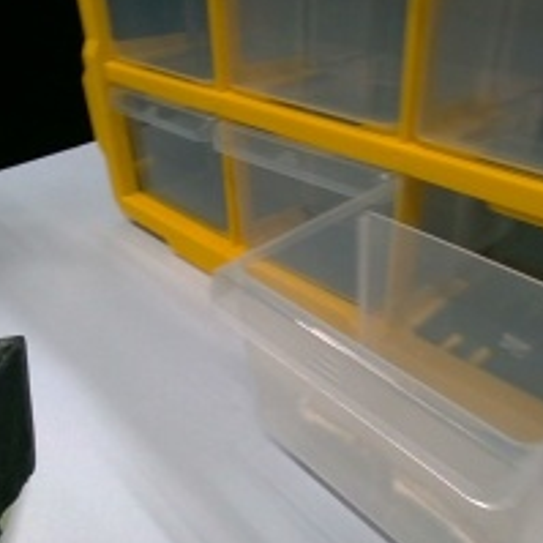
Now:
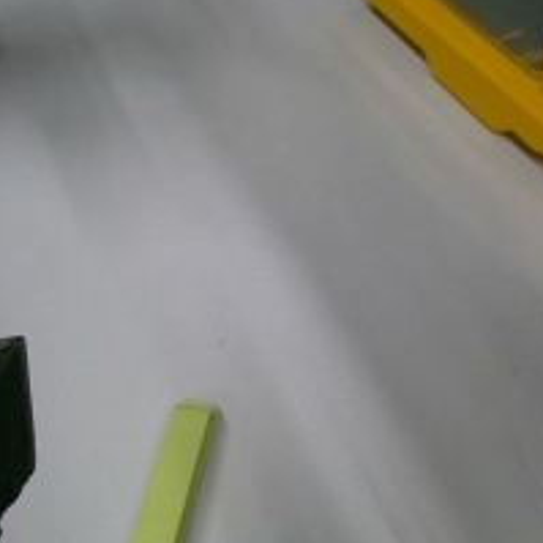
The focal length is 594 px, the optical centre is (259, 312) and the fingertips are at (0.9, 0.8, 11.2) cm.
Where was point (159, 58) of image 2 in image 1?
out of view
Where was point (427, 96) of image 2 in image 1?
[172, 266]
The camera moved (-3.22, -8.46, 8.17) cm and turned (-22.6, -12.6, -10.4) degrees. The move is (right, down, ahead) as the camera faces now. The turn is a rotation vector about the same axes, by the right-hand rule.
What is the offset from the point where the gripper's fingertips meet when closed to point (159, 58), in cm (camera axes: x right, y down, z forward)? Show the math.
Match in image 1: out of view, so can't triangulate
Depth ≈ 31.6 cm
Right of the camera = (x - centre x) · depth / focal length = (159 - 259) · 31.6 / 594 = -5.3 cm
Down from the camera = (y - centre y) · depth / focal length = (58 - 312) · 31.6 / 594 = -13.5 cm
From the fingertips = (right, down, depth) - fingertips = (-5.3, -13.5, 31.6) - (0.9, 0.8, 11.2) = (-6.2, -14.3, 20.4) cm
Would closing now pinch that exact spot? no
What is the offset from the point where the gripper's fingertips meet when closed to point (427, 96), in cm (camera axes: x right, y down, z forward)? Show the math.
Match in image 1: (172, 266)
Lens distortion: small
Without the rotation = (172, 266) rotated by (22.6, 12.6, 10.4) degrees = (336, 6)
Disparity in x = 336 - 427 = -91 px
Pixels from centre = 336 - 259 = 77 px
Depth = (focal length · move right - pixels from centre · move ahead) / disparity = (594 · (-3.22) - 77 · 8.17) / (-91) = (-1912.68 - 629.09) / (-91) = -2541.77 / (-91) = 27.9 cm
Right of the camera = (x - centre x) · depth / focal length = (427 - 259) · 27.9 / 594 = 7.9 cm
Down from the camera = (y - centre y) · depth / focal length = (96 - 312) · 27.9 / 594 = -10.1 cm
From the fingertips = (right, down, depth) - fingertips = (7.9, -10.1, 27.9) - (0.9, 0.8, 11.2) = (7.0, -10.9, 16.7) cm
Would closing now pinch that exact spot? no
